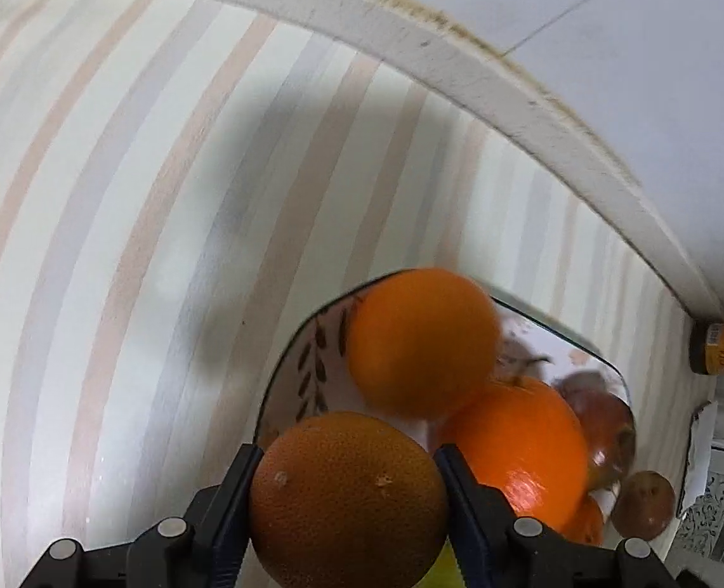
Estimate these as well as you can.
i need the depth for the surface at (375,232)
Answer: Roughly 192 millimeters.
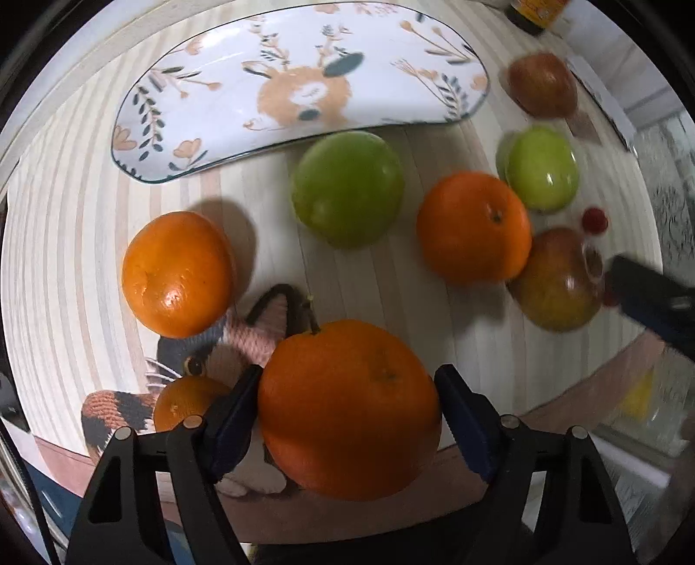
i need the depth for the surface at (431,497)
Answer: Roughly 149 millimeters.
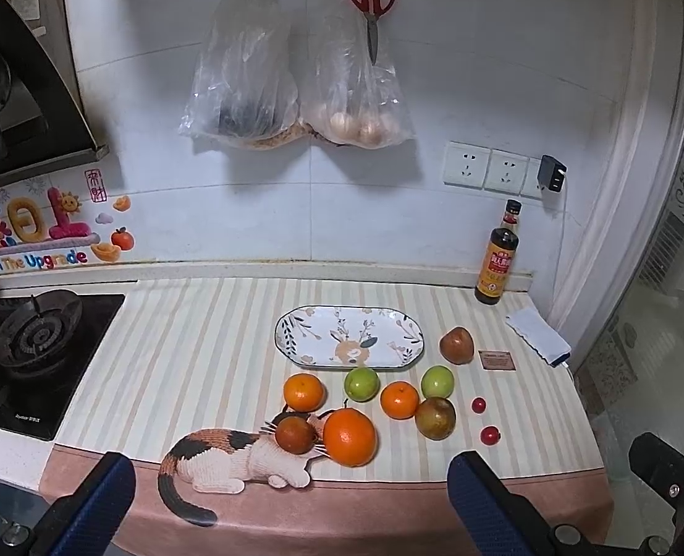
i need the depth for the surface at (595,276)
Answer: Roughly 683 millimeters.
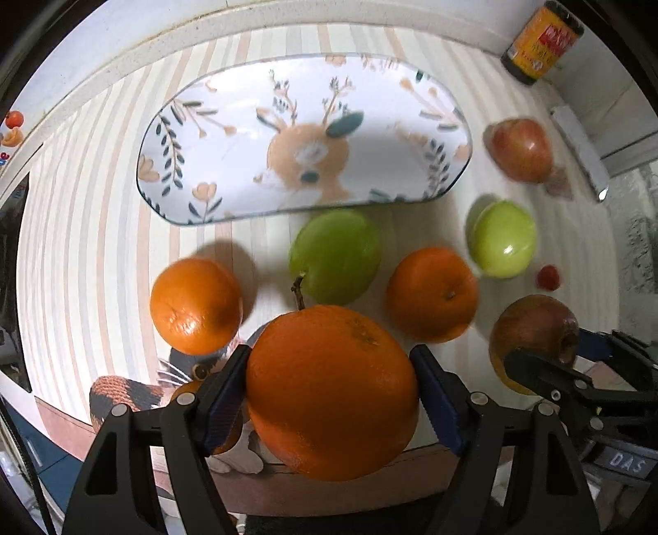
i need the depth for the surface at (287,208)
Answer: Roughly 149 millimeters.
